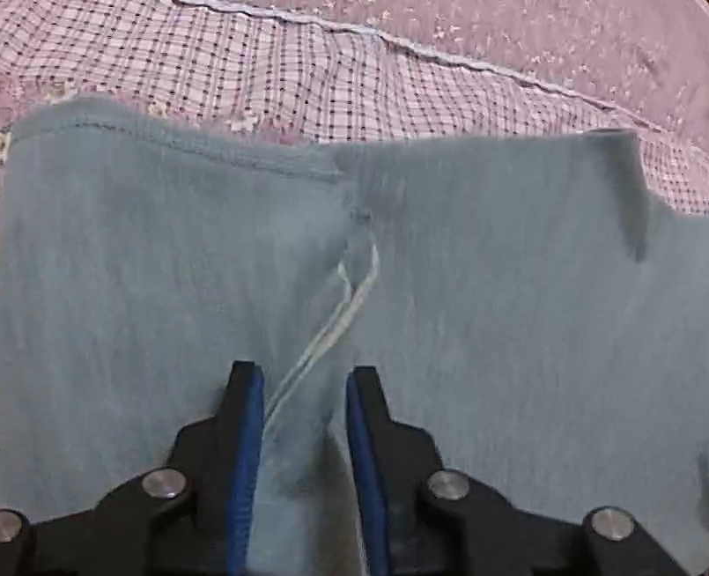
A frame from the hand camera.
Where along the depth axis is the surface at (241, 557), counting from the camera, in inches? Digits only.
3

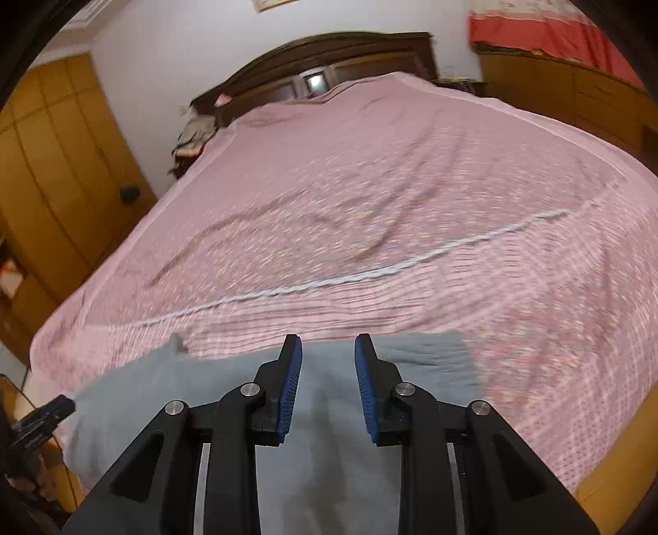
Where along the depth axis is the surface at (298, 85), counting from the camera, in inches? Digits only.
61

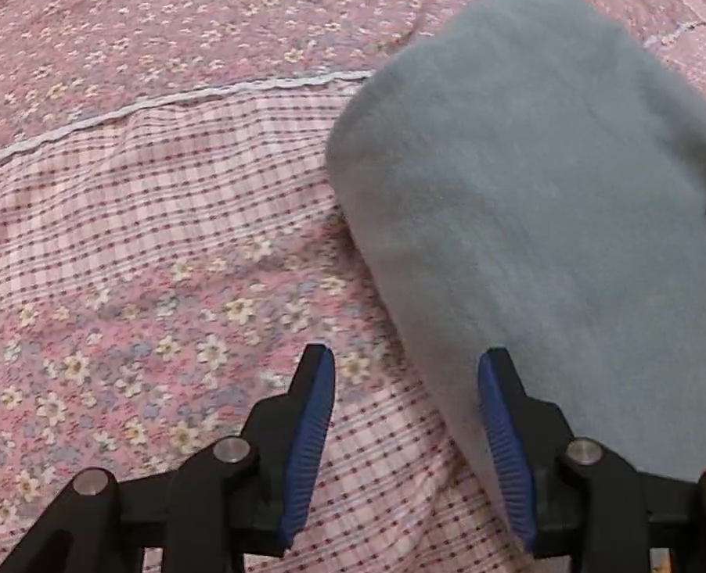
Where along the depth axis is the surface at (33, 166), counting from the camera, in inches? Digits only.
7

